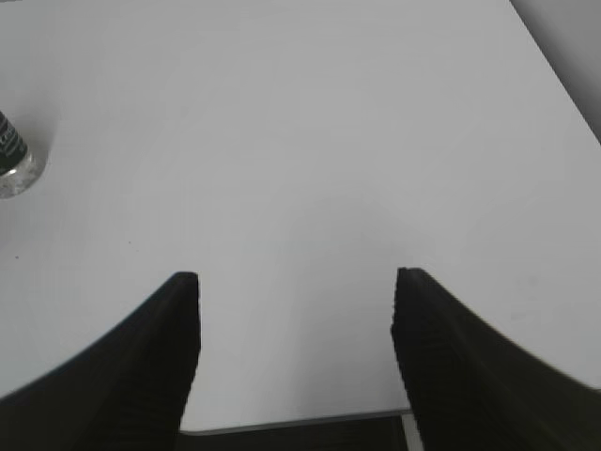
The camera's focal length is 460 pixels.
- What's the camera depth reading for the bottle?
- about 0.435 m
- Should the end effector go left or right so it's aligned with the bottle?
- left
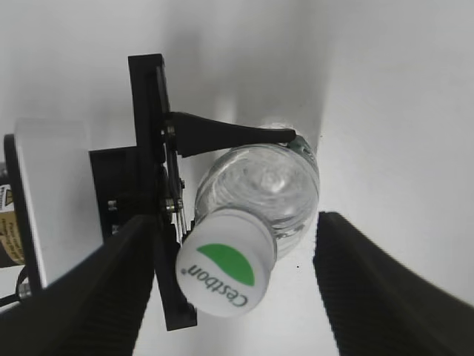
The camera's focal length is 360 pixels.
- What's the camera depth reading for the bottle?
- about 0.171 m
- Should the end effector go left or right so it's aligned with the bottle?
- right
